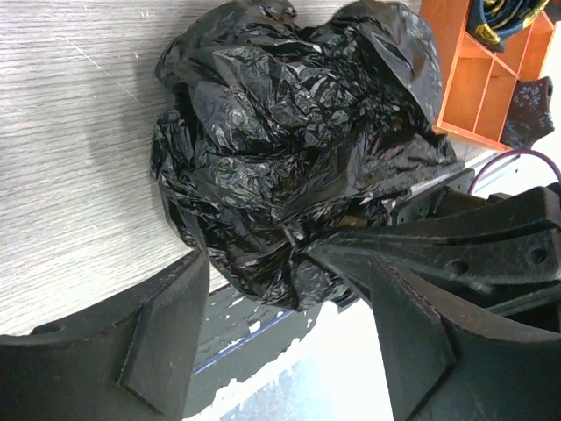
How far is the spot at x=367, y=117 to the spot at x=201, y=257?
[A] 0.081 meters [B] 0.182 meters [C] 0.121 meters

[C]

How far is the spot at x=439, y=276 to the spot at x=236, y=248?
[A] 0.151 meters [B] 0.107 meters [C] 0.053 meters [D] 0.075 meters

[B]

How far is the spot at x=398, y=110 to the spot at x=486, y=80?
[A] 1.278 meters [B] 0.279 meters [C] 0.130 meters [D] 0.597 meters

[B]

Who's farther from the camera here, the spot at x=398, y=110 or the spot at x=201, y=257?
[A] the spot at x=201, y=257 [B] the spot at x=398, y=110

[B]

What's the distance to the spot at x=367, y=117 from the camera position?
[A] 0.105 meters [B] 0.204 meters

[B]

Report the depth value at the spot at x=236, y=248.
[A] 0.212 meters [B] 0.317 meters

[A]

